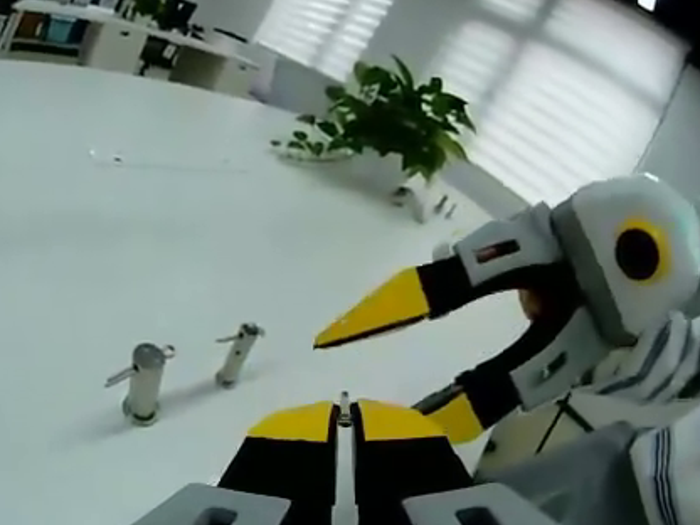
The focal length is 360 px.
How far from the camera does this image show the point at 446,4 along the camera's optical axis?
231.0 centimetres

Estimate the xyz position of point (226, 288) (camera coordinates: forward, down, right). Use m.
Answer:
(0.351, 0.028, -0.127)

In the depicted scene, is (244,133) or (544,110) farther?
(544,110)

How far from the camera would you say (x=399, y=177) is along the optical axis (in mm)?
1012

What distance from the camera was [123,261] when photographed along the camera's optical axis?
29.6 centimetres

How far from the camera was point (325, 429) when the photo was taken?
0.292 ft

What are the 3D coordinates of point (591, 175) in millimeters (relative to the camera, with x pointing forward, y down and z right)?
(1958, -562, 1640)

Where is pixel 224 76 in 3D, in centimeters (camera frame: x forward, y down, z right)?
(269.9, -163.5, -110.2)

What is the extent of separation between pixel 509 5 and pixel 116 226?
299.5 centimetres

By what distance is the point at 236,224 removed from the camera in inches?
18.21

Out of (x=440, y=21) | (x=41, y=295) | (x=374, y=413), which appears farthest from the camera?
(x=440, y=21)

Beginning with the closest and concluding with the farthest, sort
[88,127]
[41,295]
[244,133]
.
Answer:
[41,295] < [88,127] < [244,133]

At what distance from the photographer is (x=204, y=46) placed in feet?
8.250

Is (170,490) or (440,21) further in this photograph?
(440,21)

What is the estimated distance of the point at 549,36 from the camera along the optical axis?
1.923 meters

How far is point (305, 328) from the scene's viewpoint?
1.207 feet

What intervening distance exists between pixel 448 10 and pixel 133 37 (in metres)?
2.504

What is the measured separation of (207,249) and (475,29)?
2.816 m

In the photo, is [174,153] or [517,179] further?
[517,179]

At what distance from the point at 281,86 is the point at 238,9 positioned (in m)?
3.719

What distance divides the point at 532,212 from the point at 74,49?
199.29 inches

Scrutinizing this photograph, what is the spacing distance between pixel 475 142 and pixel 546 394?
2.561 m

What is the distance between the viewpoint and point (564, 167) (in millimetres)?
2055
